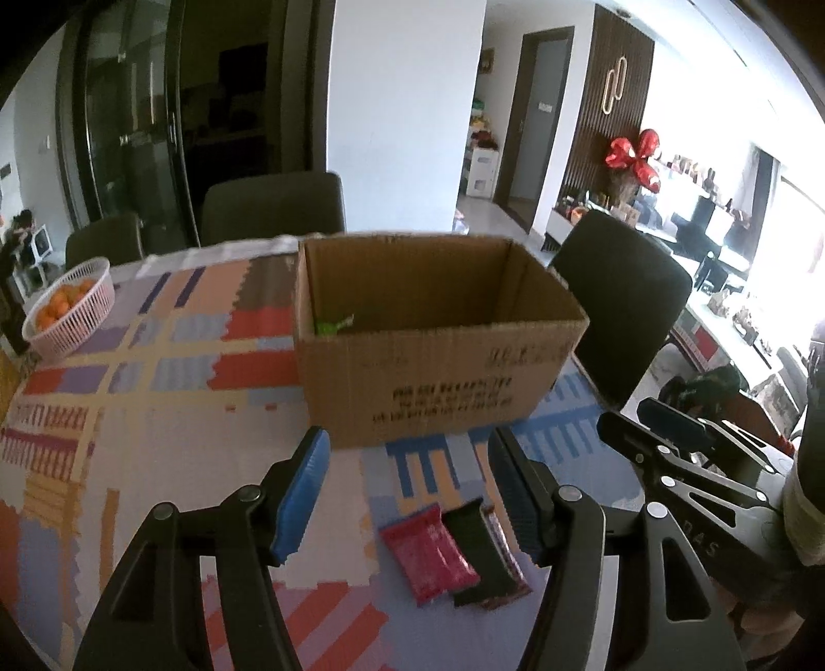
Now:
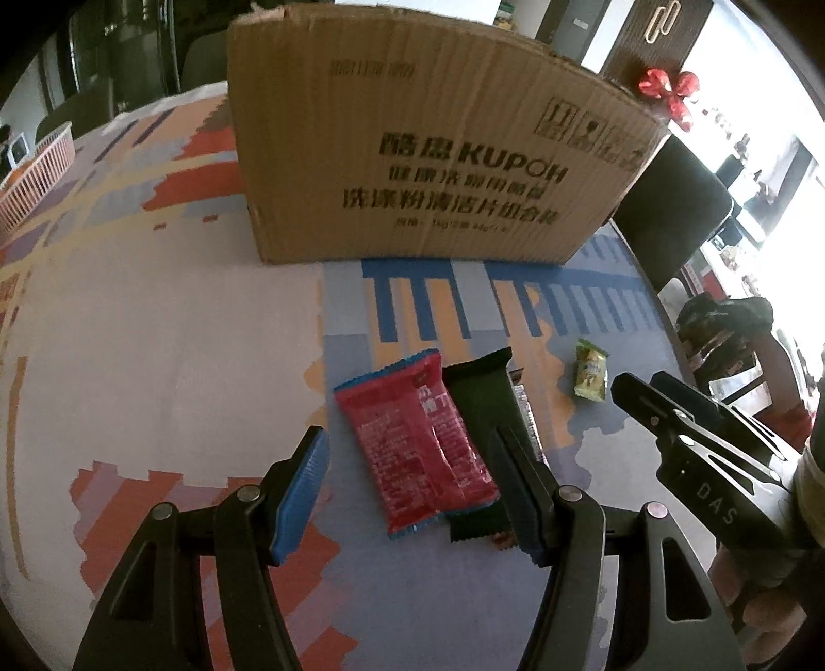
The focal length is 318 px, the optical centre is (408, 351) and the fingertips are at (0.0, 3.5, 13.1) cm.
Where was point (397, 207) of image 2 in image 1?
[406, 418]
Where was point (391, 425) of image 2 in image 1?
[414, 547]
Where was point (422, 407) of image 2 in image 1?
[430, 537]
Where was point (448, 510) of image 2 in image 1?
[451, 589]
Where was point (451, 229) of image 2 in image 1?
[442, 421]
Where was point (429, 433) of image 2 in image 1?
[436, 550]
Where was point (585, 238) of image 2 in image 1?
[538, 401]
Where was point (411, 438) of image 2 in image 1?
[425, 553]
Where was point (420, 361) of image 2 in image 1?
[427, 510]
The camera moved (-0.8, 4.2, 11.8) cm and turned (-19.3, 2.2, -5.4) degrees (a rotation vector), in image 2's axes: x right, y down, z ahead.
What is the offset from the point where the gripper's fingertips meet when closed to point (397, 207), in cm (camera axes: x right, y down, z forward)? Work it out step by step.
Same point in image 1: (406, 418)
Lens distortion: too large to triangulate
Depth by eye ≈ 16.0 cm
Right of the camera ≈ -0.6 cm
Down from the camera ≈ -7.8 cm
From the fingertips = (right, down, depth) - fingertips = (-0.6, -7.8, 16.0) - (0.0, 3.5, 13.1) = (-0.6, -11.3, 2.9) cm
If I closed now, would that point be between the fingertips? no
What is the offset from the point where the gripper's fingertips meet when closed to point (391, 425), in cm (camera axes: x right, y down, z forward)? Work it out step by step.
Same point in image 1: (414, 547)
Lens distortion: too large to triangulate
Depth by eye ≈ 14.3 cm
Right of the camera = (x - centre x) · depth / focal length = (391 - 408) · 14.3 / 318 = -0.8 cm
Down from the camera = (y - centre y) · depth / focal length = (425 - 351) · 14.3 / 318 = 3.3 cm
From the fingertips = (right, down, depth) - fingertips = (-0.8, 3.3, 14.3) - (0.0, 3.5, 13.1) = (-0.8, -0.2, 1.2) cm
If I closed now, would that point be between the fingertips? maybe
